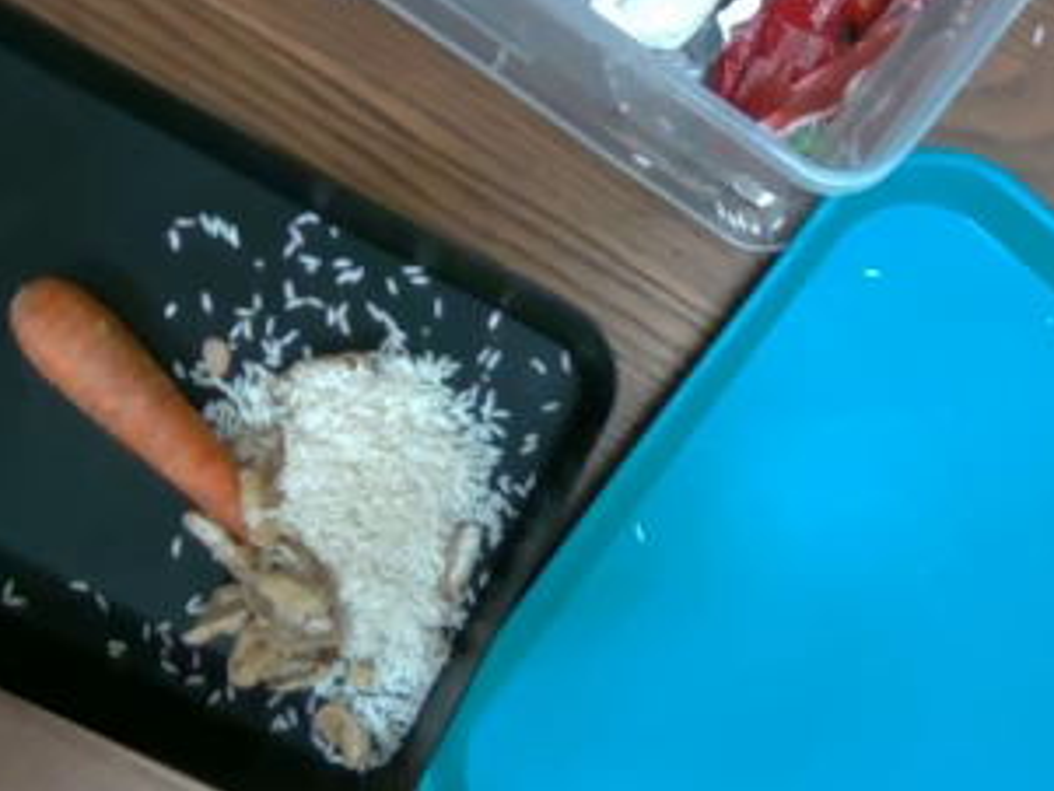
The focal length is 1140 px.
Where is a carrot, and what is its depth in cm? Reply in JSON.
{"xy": [82, 348], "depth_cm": 34.4}
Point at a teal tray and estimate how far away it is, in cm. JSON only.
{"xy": [999, 680], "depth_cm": 41.2}
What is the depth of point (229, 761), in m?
0.391
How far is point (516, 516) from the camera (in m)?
0.389
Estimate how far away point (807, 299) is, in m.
0.386
